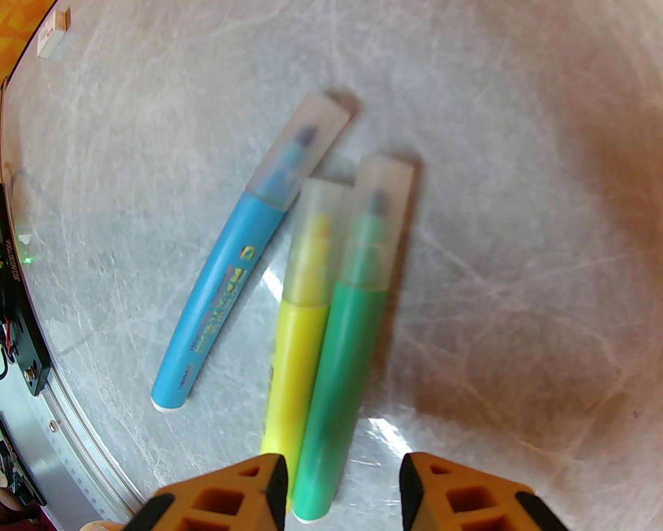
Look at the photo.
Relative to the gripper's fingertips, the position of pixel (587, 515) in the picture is lower.
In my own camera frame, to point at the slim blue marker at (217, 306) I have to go up.
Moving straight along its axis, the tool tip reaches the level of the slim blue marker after 3.9 centimeters.
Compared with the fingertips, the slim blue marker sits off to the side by 4.1 centimeters left.
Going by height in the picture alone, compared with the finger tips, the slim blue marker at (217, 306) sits higher.
